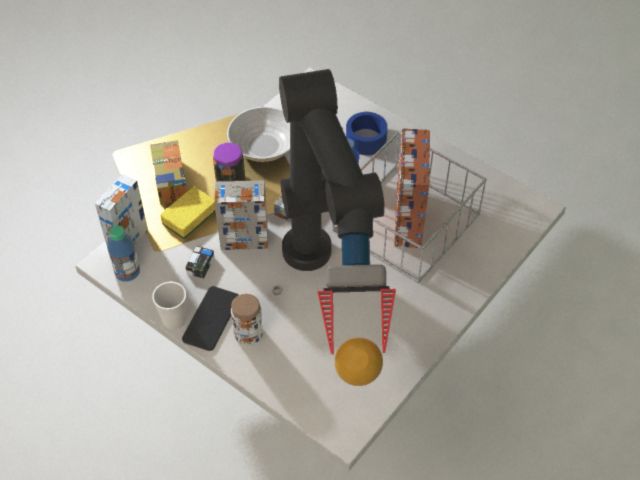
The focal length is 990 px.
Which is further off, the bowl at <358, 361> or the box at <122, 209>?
The box.

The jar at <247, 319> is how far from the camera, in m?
1.97 m.

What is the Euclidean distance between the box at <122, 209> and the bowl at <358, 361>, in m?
0.67 m.

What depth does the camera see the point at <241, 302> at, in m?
1.98 m.

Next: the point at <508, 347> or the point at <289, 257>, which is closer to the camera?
The point at <289, 257>.

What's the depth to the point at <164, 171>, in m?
2.24 m.

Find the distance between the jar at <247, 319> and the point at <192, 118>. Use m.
1.58 m.

